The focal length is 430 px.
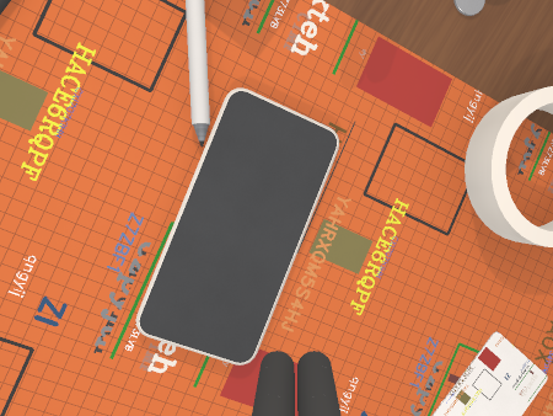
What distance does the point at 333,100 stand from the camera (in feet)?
0.802

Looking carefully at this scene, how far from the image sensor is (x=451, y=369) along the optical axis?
26.8 cm

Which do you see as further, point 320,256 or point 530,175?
point 530,175

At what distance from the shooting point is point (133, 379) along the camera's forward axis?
0.231 metres

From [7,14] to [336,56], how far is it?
16.9 centimetres

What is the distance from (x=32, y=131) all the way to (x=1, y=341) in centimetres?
10.8

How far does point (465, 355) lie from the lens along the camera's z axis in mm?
270

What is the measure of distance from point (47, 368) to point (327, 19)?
241mm

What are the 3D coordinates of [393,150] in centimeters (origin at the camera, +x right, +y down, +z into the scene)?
(7.0, -3.4, 25.3)

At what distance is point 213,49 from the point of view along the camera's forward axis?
23.0 centimetres

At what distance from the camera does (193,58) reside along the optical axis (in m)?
0.220

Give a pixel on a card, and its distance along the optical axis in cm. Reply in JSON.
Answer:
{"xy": [484, 399], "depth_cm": 27.3}

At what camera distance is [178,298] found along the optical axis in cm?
22.5

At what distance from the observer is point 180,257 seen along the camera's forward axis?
22.4 cm

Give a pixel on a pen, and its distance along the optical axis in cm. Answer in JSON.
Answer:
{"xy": [197, 54], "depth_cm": 22.0}

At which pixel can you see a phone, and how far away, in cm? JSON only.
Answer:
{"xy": [239, 229], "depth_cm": 23.0}

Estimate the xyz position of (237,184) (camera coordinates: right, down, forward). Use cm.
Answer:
(-2.1, -1.3, 22.8)

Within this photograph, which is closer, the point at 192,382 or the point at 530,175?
the point at 192,382

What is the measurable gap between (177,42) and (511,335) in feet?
0.889
